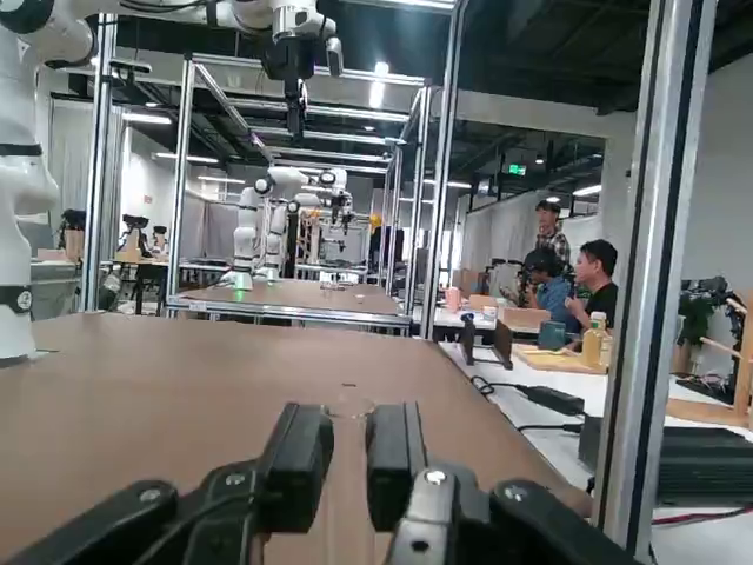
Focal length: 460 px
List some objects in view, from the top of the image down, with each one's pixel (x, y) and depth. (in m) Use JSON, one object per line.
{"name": "cardboard box", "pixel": [42, 254], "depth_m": 3.936}
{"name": "wooden board", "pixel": [284, 292], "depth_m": 3.097}
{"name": "pink cup", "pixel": [453, 296], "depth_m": 2.775}
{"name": "cardboard box", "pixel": [477, 301], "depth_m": 2.895}
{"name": "black stand", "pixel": [502, 337], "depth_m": 1.409}
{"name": "wooden board", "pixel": [535, 358], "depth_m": 1.388}
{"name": "wooden board", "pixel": [122, 400], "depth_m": 0.730}
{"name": "black power adapter", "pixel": [565, 404], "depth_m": 0.903}
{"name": "wooden rack", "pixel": [737, 414], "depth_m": 0.974}

